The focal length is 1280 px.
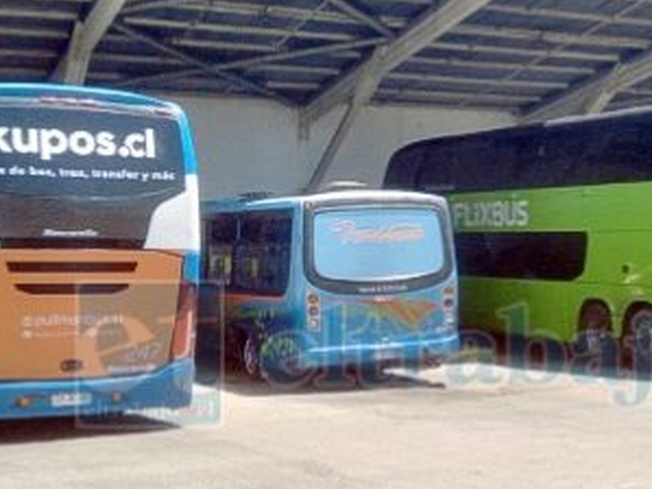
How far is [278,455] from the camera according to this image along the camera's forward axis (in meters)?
10.8

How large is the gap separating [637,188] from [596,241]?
116cm

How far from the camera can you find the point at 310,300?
49.2 feet

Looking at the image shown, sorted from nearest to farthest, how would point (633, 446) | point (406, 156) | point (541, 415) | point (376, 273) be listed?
point (633, 446) → point (541, 415) → point (376, 273) → point (406, 156)

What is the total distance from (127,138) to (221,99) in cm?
1394

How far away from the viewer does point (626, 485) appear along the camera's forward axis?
8.90 m

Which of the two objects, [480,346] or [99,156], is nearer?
[99,156]

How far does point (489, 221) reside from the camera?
19.9 metres

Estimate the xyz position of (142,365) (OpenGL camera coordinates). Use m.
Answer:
(-1.66, -1.10, -12.09)

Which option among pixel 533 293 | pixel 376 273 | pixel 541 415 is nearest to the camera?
pixel 541 415

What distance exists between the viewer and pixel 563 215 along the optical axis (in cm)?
1811

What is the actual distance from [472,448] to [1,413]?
4.09 meters

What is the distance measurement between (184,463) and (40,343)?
6.49 ft

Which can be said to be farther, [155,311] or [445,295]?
[445,295]

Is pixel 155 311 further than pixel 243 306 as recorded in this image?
No

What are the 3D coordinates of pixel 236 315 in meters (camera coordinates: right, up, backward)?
(-1.15, -0.92, -17.07)

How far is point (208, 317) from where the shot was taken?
59.9ft

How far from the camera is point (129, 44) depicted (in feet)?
73.0

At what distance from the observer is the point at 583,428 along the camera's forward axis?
1175 centimetres

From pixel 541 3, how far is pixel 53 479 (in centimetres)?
1363

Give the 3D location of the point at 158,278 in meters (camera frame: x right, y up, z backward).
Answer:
(-1.52, -0.31, -12.04)

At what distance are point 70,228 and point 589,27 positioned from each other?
13354 millimetres

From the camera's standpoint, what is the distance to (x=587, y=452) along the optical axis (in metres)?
10.4
